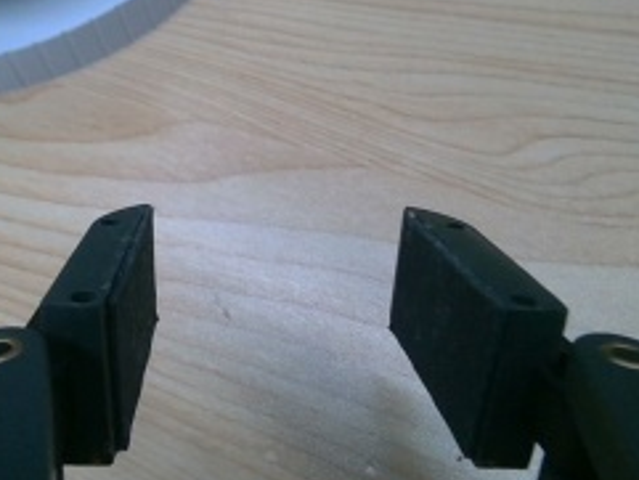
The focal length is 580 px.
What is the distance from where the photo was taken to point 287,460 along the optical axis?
120 mm

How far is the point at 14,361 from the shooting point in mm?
62

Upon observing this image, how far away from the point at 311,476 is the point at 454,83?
0.117 m

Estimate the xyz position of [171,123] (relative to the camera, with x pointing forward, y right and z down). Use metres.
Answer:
(0.173, -0.046, -0.036)

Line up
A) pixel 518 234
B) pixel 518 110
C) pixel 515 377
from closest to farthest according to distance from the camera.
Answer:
pixel 515 377 < pixel 518 234 < pixel 518 110

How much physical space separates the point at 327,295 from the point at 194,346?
0.110 ft

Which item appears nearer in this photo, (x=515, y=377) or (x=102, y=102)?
(x=515, y=377)

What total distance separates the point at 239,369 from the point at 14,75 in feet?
0.433

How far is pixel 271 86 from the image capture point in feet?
0.588

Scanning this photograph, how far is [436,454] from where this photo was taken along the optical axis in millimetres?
120

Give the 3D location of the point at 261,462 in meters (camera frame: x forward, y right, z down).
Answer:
(0.120, -0.012, 0.046)

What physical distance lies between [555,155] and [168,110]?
11.1cm

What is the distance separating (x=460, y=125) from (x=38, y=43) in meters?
0.135

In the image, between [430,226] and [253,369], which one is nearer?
[430,226]

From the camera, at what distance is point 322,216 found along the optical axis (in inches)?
5.99

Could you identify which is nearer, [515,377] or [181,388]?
[515,377]

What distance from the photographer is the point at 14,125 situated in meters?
0.177

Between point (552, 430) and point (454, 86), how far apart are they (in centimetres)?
12.1

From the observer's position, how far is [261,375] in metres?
0.130

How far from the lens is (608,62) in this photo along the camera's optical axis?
17.7cm

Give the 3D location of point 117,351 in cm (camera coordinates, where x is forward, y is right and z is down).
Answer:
(7.3, -2.7, 1.5)

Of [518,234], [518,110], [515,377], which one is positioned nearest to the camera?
[515,377]

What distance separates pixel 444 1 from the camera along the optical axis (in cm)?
19.6
